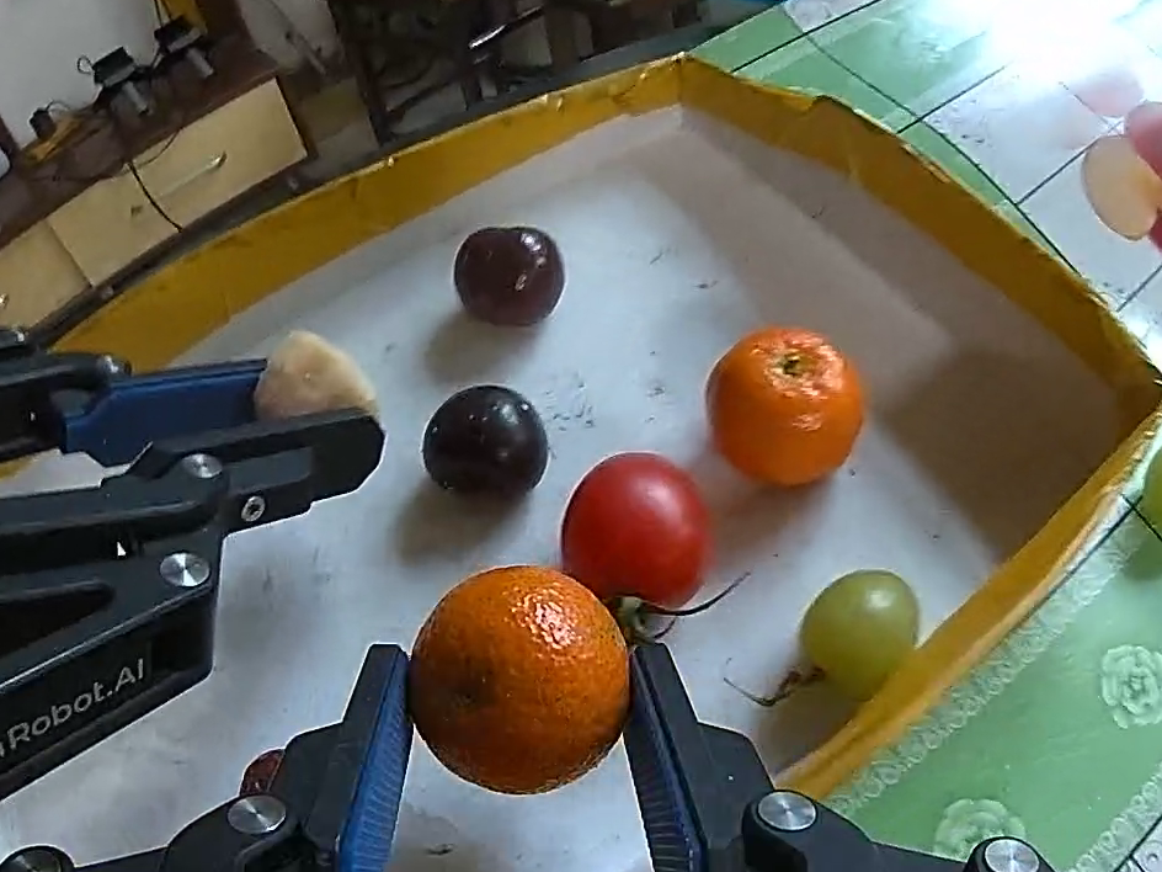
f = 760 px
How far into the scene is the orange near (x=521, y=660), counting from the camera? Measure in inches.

The depth is 4.1 in.

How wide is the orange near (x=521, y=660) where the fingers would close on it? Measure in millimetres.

About 33 mm.

